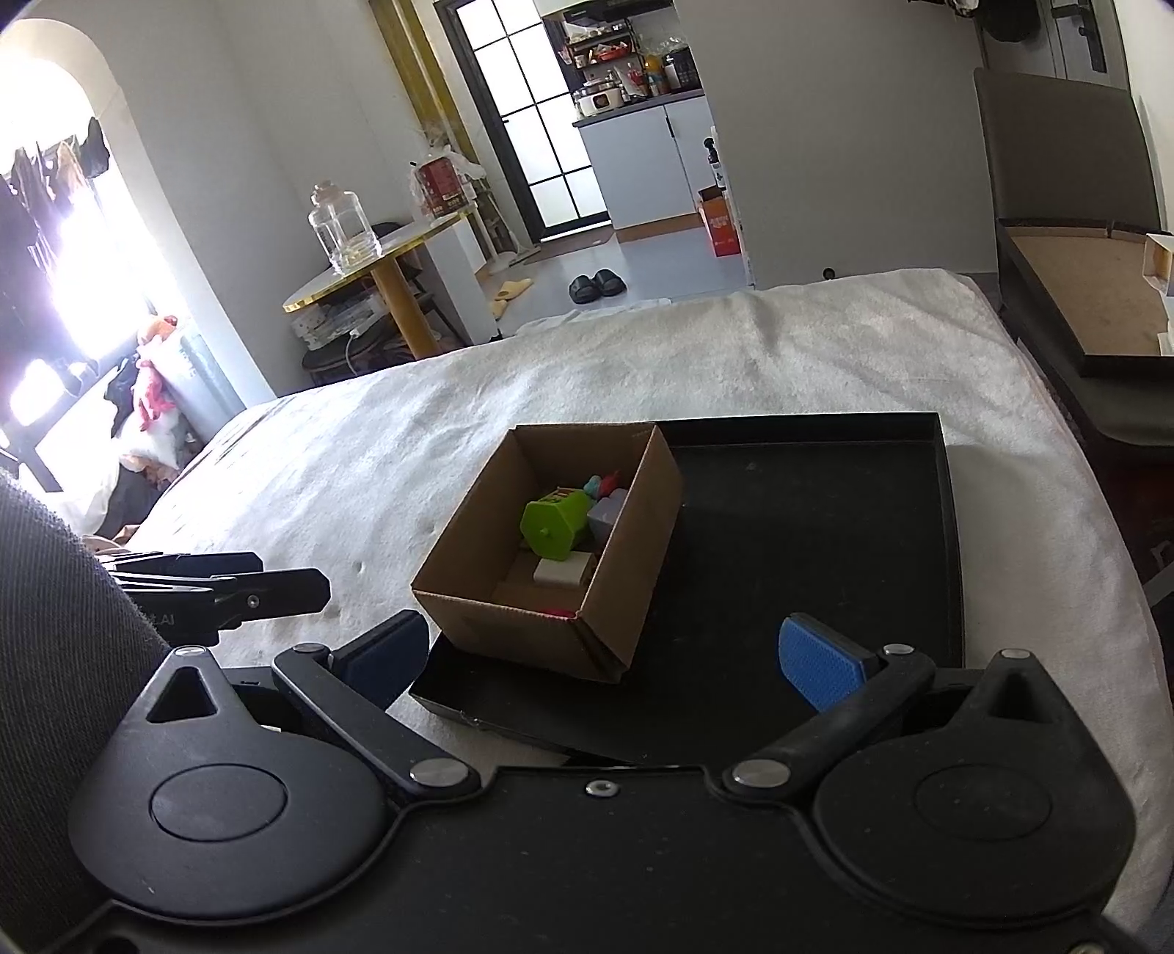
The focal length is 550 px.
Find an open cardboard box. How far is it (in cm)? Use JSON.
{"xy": [632, 544], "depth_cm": 39.1}
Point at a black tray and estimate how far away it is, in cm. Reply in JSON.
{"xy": [844, 514], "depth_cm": 43.1}
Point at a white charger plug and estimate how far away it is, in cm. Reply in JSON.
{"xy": [563, 571], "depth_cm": 45.9}
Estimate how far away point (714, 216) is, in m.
2.137
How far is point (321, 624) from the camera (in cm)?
55.7
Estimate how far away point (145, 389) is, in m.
1.869
